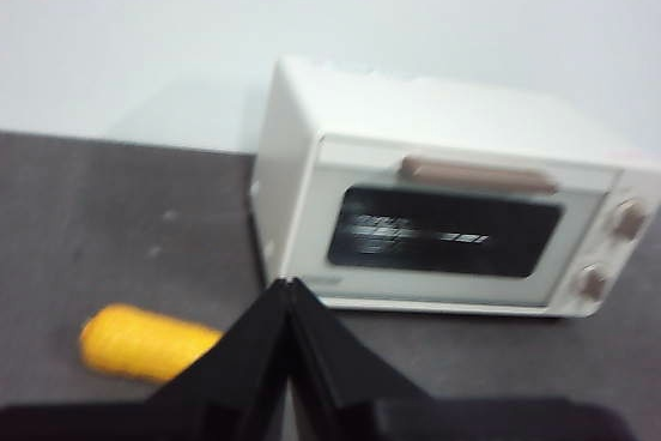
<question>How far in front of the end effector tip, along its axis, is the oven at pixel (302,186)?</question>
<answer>Approx. 0.324 m.</answer>
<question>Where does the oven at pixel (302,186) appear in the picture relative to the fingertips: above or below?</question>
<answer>Above.</answer>
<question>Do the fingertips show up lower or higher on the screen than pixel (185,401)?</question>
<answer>Higher.</answer>
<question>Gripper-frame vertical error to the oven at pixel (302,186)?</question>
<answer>Down by 0.089 m.</answer>
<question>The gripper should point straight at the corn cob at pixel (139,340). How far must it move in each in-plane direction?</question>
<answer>Left by 0.115 m, down by 0.190 m.</answer>
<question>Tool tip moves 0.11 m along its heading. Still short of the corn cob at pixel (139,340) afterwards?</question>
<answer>Yes.</answer>
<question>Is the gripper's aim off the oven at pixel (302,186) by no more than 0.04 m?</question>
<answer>No.</answer>
